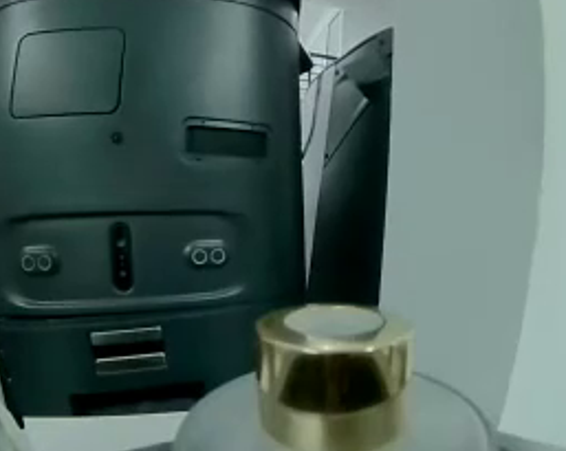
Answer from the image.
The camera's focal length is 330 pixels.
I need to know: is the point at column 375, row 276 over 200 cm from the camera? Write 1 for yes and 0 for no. 0
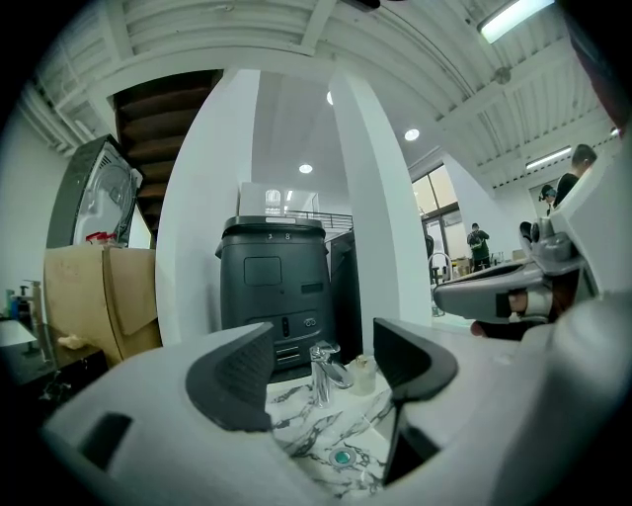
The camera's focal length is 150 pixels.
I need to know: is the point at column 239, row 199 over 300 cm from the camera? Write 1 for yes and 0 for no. 0
